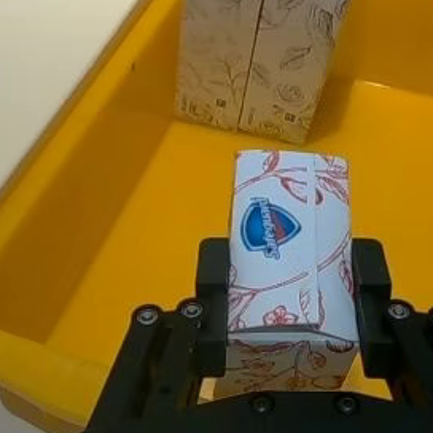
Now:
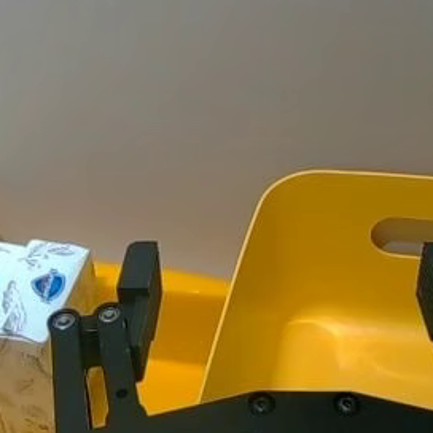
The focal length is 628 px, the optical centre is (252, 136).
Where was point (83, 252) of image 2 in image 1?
out of view
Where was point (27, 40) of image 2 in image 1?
out of view
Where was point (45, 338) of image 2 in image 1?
out of view
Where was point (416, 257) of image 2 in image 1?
out of view
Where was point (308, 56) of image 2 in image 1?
out of view
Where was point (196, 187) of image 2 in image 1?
out of view
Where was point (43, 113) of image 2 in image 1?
out of view
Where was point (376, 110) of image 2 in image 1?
out of view
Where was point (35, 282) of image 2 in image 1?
out of view
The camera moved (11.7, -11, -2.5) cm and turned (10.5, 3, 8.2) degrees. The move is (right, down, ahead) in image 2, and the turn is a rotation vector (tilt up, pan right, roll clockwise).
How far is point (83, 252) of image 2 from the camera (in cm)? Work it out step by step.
Match in image 1: out of view, so can't triangulate
Depth ~ 33.1 cm
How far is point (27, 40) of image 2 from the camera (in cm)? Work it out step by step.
Match in image 1: out of view, so can't triangulate
Depth ~ 34.1 cm
